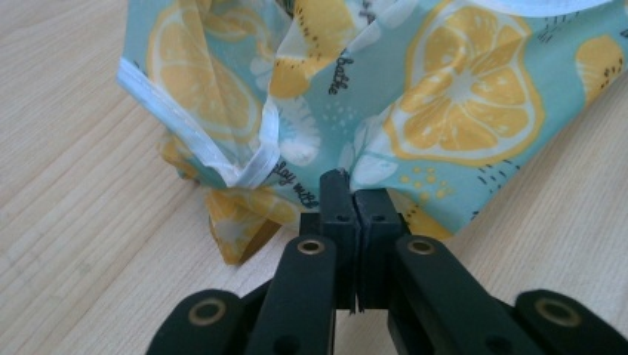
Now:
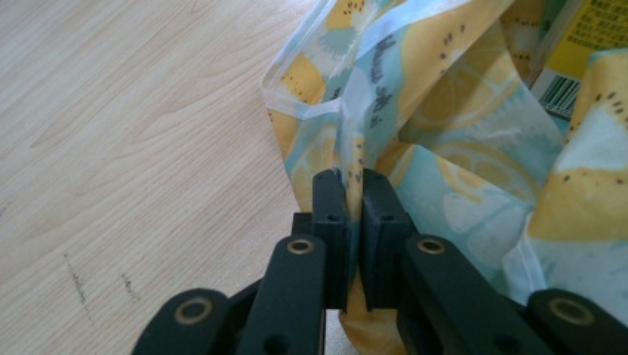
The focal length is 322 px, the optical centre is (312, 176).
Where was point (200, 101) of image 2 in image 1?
[53, 19]
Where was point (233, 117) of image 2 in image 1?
[81, 29]
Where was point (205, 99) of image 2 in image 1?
[57, 17]
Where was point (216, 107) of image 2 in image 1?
[67, 22]
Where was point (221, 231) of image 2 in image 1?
[66, 103]
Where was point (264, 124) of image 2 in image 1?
[106, 33]
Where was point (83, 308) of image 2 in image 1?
out of view
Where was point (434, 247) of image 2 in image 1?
on the gripper
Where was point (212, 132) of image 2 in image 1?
[63, 39]
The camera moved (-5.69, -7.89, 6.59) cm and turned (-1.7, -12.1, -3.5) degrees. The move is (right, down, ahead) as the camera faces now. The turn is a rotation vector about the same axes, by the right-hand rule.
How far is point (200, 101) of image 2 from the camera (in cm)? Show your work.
In image 1: (53, 19)
Lens distortion: small
Without the rotation = (53, 19) rotated by (1.7, 12.1, 3.5) degrees = (156, 16)
Shift in y = 16 - 101 = -85 px
Pixels from centre = 16 - 176 = -160 px
Depth = (focal length × move down - pixels from centre × move ahead) / shift = (322 × (-7.89) - (-160) × 6.59) / (-85) = (-2540.58 - (-1054.4)) / (-85) = -1486.18 / (-85) = 17.5 cm
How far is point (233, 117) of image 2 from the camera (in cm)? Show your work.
In image 1: (81, 29)
Lens distortion: small
Without the rotation = (81, 29) rotated by (1.7, 12.1, 3.5) degrees = (178, 24)
Shift in y = 24 - 117 = -93 px
Pixels from centre = 24 - 176 = -152 px
Depth = (focal length × move down - pixels from centre × move ahead) / shift = (322 × (-7.89) - (-152) × 6.59) / (-93) = (-2540.58 - (-1001.68)) / (-93) = -1538.9 / (-93) = 16.5 cm
